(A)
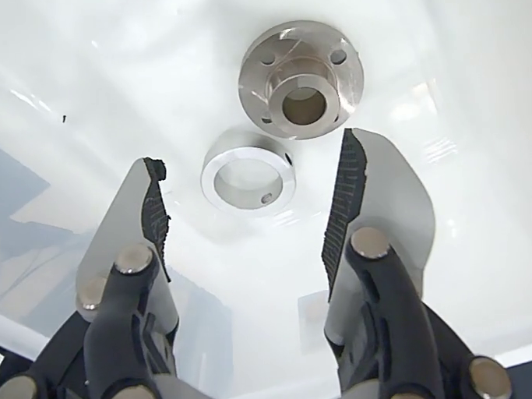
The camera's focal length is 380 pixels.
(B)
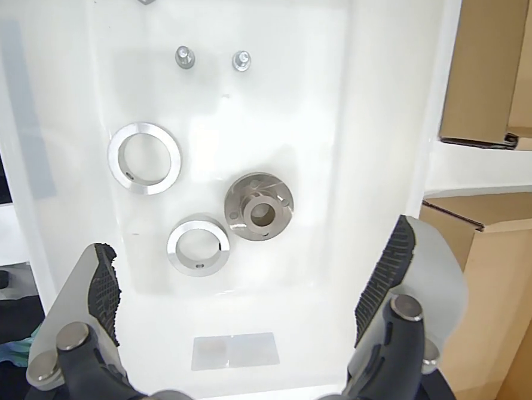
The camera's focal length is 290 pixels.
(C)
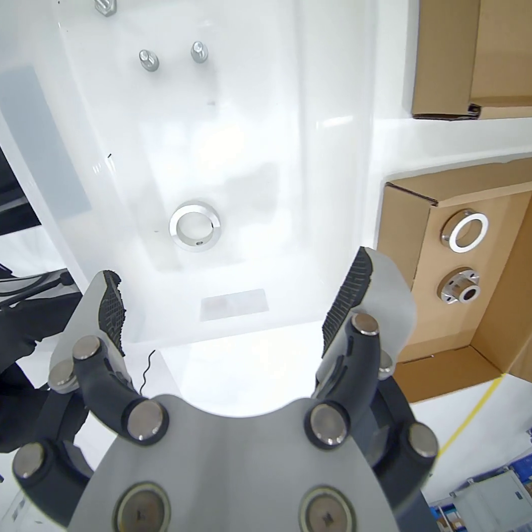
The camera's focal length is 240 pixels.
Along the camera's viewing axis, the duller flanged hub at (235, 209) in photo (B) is 8.8 inches out.
